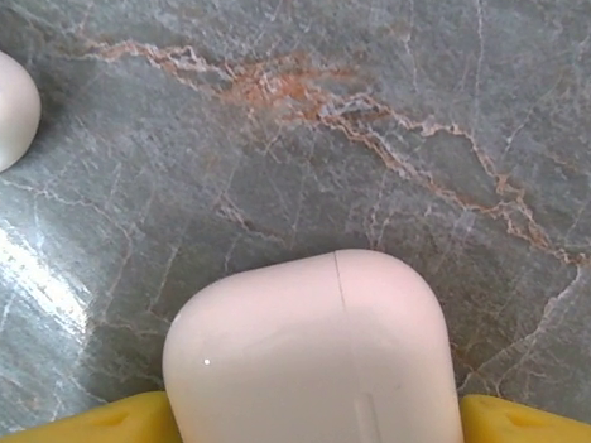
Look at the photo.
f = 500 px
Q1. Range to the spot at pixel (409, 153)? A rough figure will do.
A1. Maybe 8 centimetres.

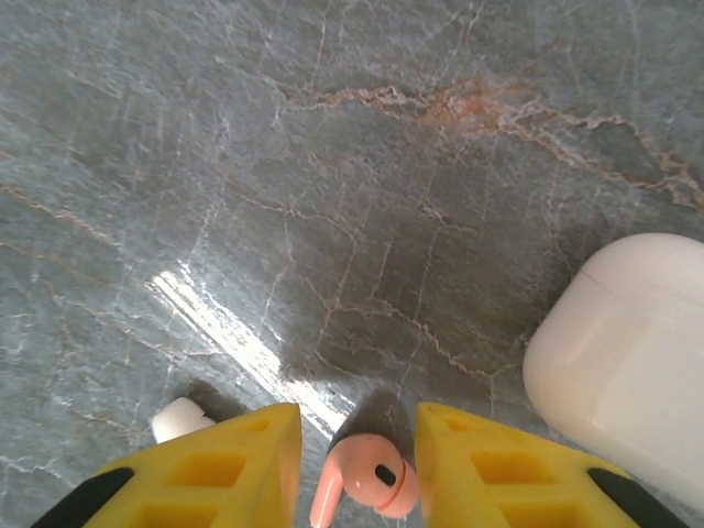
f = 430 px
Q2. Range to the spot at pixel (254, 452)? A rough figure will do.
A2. Maybe 7 centimetres.

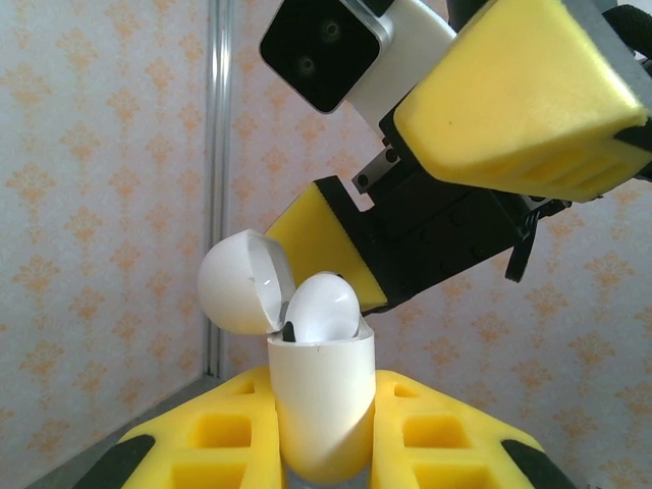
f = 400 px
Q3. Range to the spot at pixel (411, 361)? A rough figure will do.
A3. Maybe 72 centimetres.

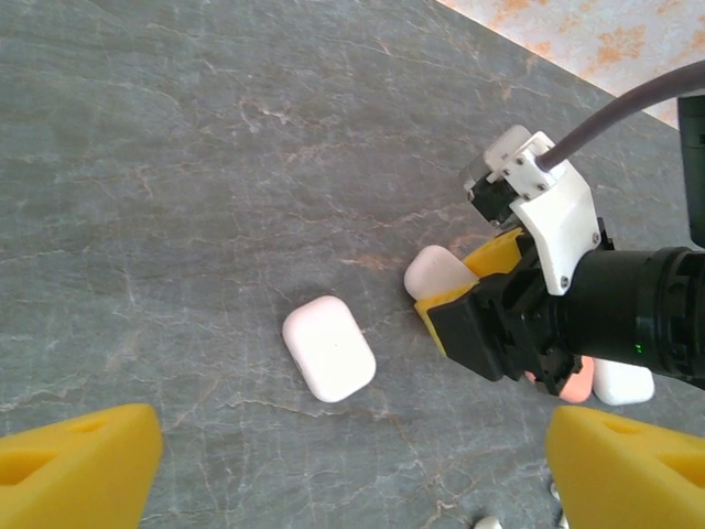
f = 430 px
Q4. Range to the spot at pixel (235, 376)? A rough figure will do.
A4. Maybe 25 centimetres.

